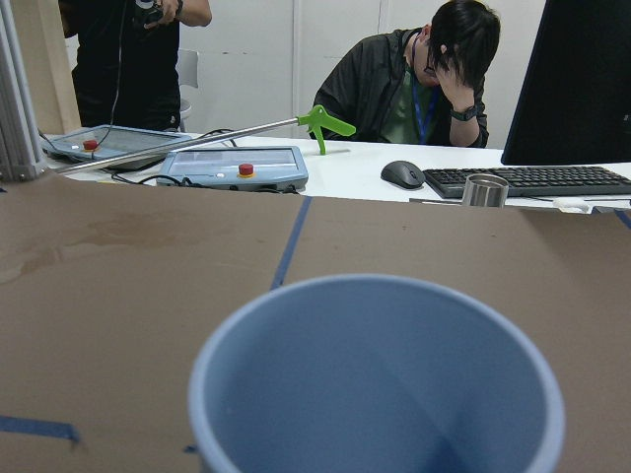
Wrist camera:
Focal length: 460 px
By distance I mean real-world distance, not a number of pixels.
Q1. So how far is point [296, 51] from point [236, 451]?
A1. 237.2 cm

Q2. So how far is point [400, 208] from point [239, 38]?
A2. 201.7 cm

Q3. So how far is point [233, 144] from point [411, 90]?
A3. 60.8 cm

Q4. How much distance separates the camera from point [296, 51]?
A4. 230.0 cm

Q5. Does point [233, 144] or point [411, 90] sit farther from the camera?
A5. point [411, 90]

